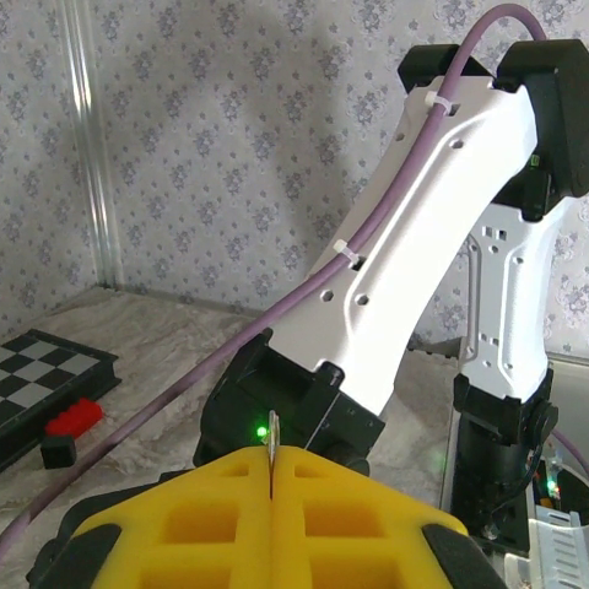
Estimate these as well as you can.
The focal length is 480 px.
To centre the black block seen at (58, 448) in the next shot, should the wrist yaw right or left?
left

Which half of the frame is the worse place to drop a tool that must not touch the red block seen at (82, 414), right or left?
left

